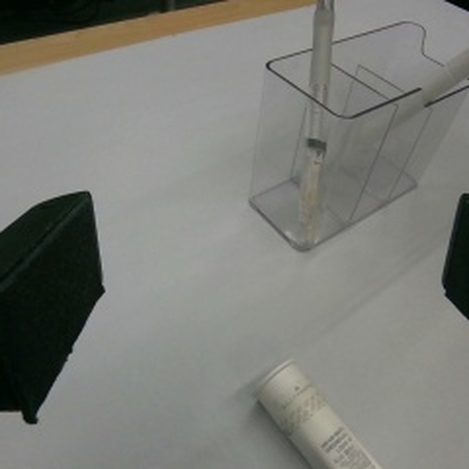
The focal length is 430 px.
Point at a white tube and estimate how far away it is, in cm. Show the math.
Position in the image: (327, 444)
Edges: (295, 444), (333, 413)
Size in the image = sqrt((333 - 295)^2 + (444 - 413)^2) = 49 px
Physical size ≈ 2.1 cm
Depth = focal length * physical size / size in the image = 430 * 2.1 / 49 = 18.4 cm
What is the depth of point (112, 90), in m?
0.38
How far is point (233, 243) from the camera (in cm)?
27.6
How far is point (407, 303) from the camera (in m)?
0.26
